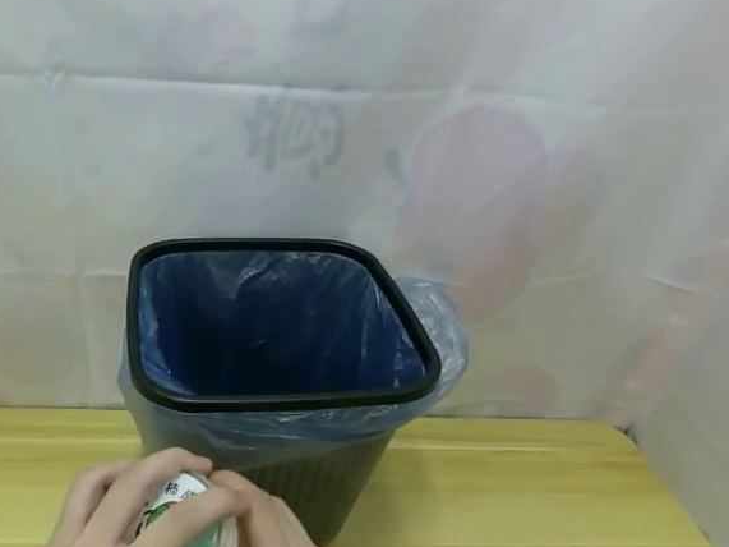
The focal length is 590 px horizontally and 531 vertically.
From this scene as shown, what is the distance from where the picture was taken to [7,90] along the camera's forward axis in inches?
17.28

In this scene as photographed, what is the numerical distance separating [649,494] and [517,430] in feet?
0.504

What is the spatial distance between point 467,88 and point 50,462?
0.562 m

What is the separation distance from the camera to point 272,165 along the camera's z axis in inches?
20.65

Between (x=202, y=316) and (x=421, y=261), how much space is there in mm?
231

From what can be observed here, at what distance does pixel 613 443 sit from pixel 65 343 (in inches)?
26.78

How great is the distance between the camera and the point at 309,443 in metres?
0.402

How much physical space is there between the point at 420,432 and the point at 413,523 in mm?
137

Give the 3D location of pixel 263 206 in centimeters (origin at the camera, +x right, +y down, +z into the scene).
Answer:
(-9.2, -6.8, 54.7)

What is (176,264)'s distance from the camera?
1.735 feet

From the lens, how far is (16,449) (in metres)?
0.566

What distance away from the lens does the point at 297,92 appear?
491 mm

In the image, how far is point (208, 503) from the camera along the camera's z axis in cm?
27.6

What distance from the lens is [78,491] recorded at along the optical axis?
0.288m

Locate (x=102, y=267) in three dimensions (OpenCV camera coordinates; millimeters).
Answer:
(-258, -8, 556)

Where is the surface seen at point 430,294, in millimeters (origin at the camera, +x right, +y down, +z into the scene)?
(54, 21, 529)

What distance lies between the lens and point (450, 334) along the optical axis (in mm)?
497
